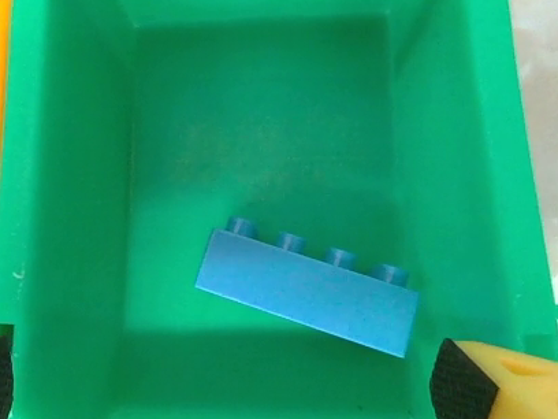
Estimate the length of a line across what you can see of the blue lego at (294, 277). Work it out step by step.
Real size ≈ 6.2 cm
Opposite edges: (207, 248), (413, 317)
Size in the image = √((413 - 207)² + (317 - 248)²) = 217 px
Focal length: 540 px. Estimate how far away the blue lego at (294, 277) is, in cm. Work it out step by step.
Depth = focal length × real size / size in the image = 540 × 6.2 / 217 = 15.4 cm
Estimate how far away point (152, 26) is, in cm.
21.6
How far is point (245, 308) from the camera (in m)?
0.189
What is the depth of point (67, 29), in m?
0.150
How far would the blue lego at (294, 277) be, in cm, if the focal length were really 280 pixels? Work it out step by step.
Depth = focal length × real size / size in the image = 280 × 6.2 / 217 = 8.0 cm
